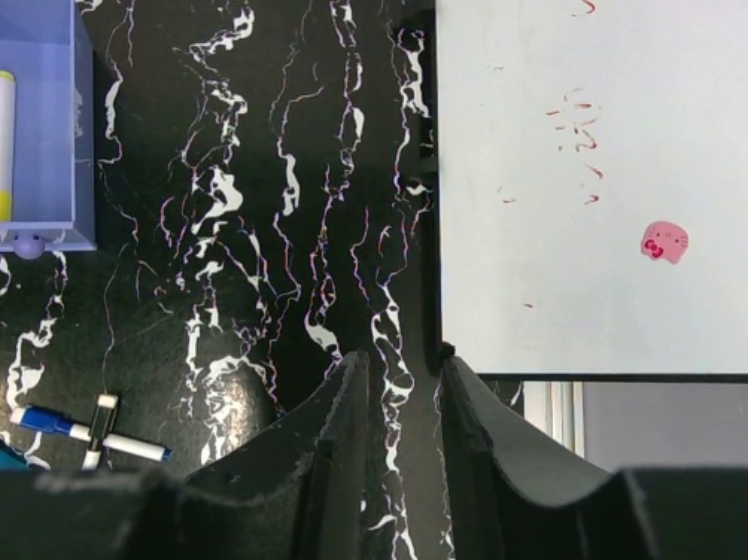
### If the gripper's fingertips can go 140 mm, is the white board at (711, 72) too far away to reach in a straight line? True or false?
true

### Is moving left what the pink sticker at (665, 240) must do to come in line with the stationary gripper? True or false?
true

### To head to the pink sticker at (665, 240), should the white board at (711, 72) move down or up in the image?
down

